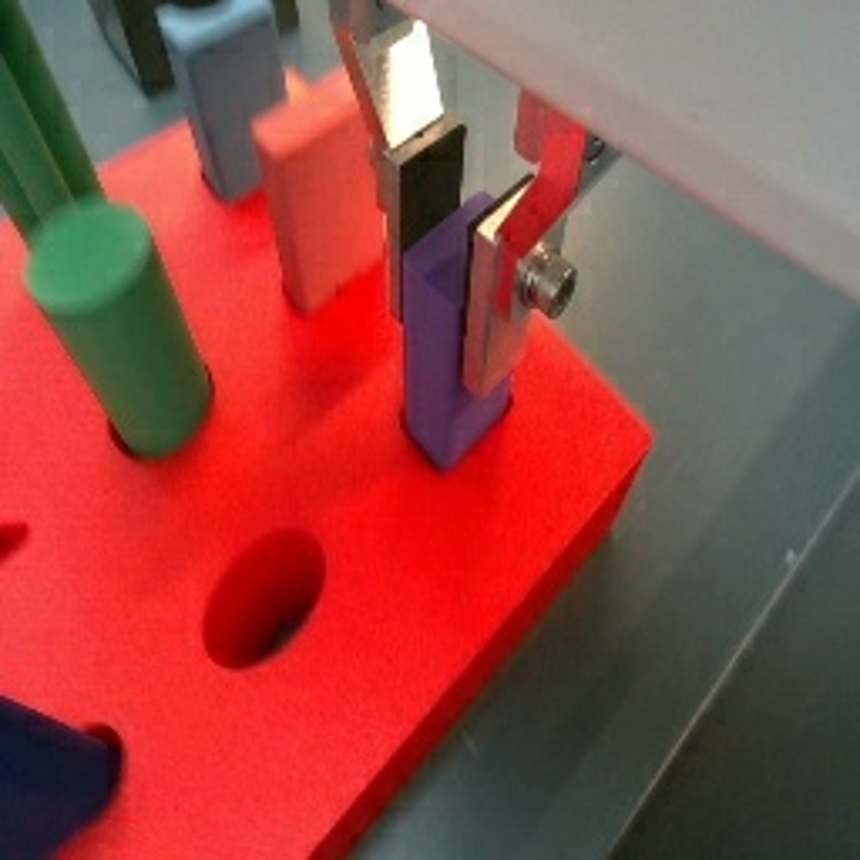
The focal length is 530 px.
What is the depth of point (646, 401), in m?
0.242
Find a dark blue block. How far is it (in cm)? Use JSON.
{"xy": [41, 774], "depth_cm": 11.1}
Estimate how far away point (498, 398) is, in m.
0.172
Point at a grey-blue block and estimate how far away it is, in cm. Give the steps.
Pixel: (230, 85)
Edge pixels: (186, 106), (282, 90)
Size in pixels = sqrt((282 - 186)**2 + (106 - 90)**2) = 97 px
Actual size ~ 4.0 cm
Distance from the camera = focal length * actual size / size in pixels = 530 * 4.0 / 97 = 21.9 cm
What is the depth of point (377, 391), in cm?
18.7
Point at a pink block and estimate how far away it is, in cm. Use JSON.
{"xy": [310, 203], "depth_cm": 18.4}
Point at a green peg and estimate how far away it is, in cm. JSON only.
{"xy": [119, 320], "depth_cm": 14.4}
